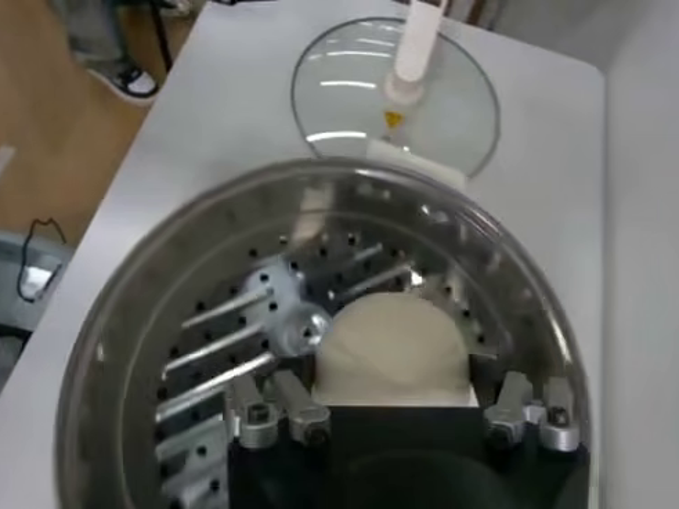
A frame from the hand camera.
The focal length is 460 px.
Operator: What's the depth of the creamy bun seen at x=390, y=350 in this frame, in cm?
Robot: The camera is 23.0cm from the creamy bun seen at x=390, y=350.
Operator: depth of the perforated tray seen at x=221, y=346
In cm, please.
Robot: It's about 32.5cm away.
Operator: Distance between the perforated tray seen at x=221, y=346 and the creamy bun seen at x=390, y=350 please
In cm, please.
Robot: About 14.4cm.
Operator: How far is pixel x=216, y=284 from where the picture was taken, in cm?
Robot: Close to 34.0cm.
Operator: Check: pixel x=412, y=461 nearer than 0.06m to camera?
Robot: nope
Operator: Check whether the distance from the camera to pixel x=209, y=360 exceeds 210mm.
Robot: yep
